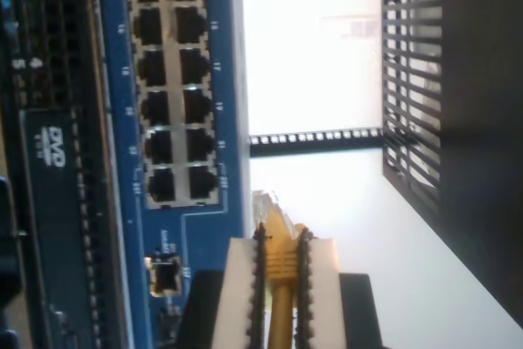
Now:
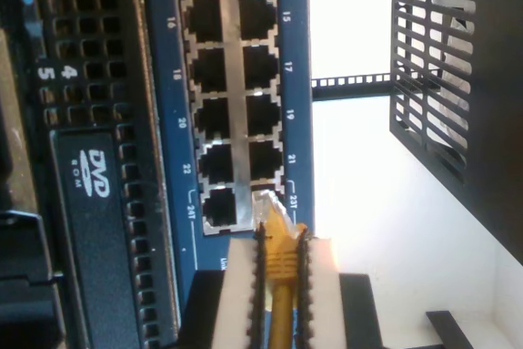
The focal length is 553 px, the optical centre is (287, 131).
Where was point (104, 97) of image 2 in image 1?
[63, 84]
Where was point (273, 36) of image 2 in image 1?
[203, 41]
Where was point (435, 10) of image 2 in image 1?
[415, 58]
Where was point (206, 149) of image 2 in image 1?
[150, 134]
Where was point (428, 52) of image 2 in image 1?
[411, 97]
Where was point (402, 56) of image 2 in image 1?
[392, 103]
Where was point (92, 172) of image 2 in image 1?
[51, 145]
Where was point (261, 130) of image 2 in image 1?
[195, 120]
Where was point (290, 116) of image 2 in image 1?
[219, 107]
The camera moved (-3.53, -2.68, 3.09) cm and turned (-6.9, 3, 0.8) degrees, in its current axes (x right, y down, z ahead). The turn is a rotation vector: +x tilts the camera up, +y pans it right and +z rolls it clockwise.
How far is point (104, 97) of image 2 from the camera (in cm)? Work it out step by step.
Same point in image 1: (63, 84)
Lens distortion: small
Without the rotation = (63, 84) rotated by (6.9, -3, -0.8) degrees = (23, 17)
Shift in x = 23 - 104 = -81 px
Pixels from centre = 23 - 287 = -264 px
Depth = (focal length × move right - pixels from centre × move ahead) / shift = (553 × (-3.53) - (-264) × 3.09) / (-81) = (-1952.09 - (-815.76)) / (-81) = -1136.33 / (-81) = 14.0 cm
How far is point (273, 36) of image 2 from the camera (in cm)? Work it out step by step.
Same point in image 1: (203, 41)
Lens distortion: small
Without the rotation = (203, 41) rotated by (6.9, -3, -0.8) degrees = (169, -29)
Shift in x = 169 - 273 = -104 px
Pixels from centre = 169 - 287 = -118 px
Depth = (focal length × move right - pixels from centre × move ahead) / shift = (553 × (-3.53) - (-118) × 3.09) / (-104) = (-1952.09 - (-364.62)) / (-104) = -1587.47 / (-104) = 15.3 cm
